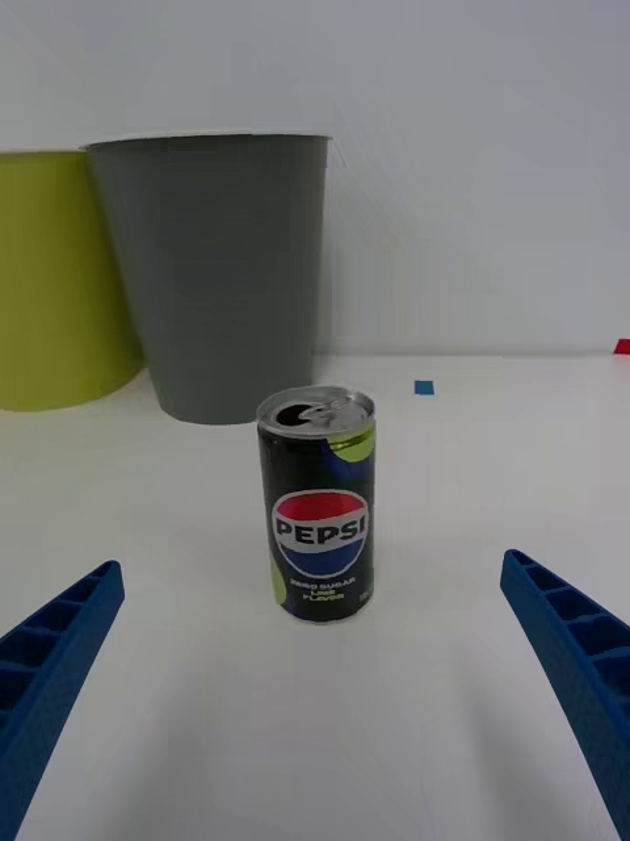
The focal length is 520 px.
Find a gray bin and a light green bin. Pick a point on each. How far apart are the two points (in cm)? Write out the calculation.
Gray bin: pixel (217, 270), depth ≈ 39.1 cm
Light green bin: pixel (54, 277), depth ≈ 45.1 cm
Difference in the image plane ≈ 15.5 cm
Depth difference = 45.1 - 39.1 = 6.0 cm
Distance = √(difference in the image plane² + depth difference²) = √(15.5² + 6.0²) = 16.6 cm
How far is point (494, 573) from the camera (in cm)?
27.3
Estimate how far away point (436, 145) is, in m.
0.51
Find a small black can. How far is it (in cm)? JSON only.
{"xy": [319, 522], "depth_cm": 22.0}
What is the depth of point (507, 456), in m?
0.38
